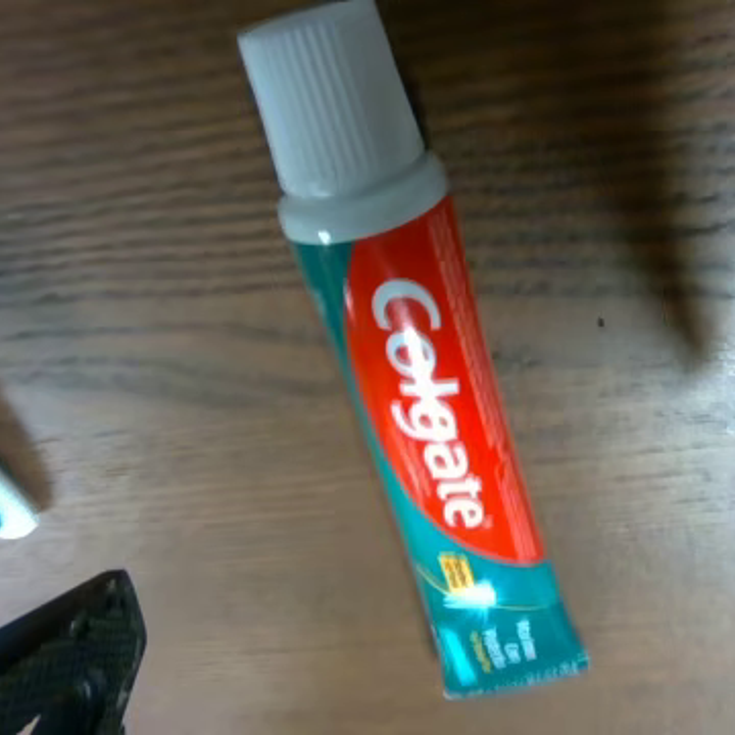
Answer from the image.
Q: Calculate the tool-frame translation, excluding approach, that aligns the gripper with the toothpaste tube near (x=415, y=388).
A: Shift 1 cm to the left and 3 cm up.
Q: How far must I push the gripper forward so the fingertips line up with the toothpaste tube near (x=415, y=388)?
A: About 1 cm, forward only.
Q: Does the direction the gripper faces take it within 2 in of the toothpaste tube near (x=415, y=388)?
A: Yes.
